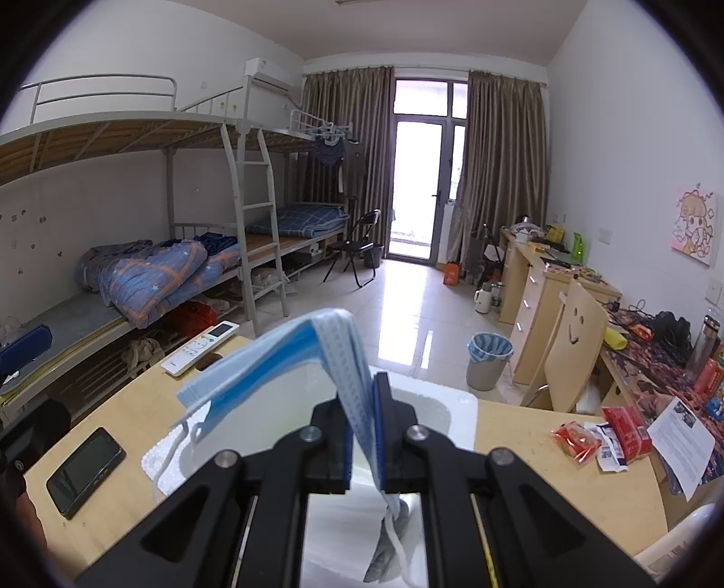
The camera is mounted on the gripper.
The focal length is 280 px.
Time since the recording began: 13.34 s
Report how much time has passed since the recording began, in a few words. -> 13.34 s
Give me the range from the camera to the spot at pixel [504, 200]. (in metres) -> approx. 2.83 m
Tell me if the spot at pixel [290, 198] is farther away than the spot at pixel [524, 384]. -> yep
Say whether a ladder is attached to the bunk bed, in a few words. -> Yes, there is.
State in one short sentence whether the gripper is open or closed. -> The gripper is closed on a blue and white face mask.
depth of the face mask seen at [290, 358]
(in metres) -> approx. 0.10 m
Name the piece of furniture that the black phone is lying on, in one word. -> Table
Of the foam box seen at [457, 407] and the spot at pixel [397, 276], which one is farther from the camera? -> the spot at pixel [397, 276]
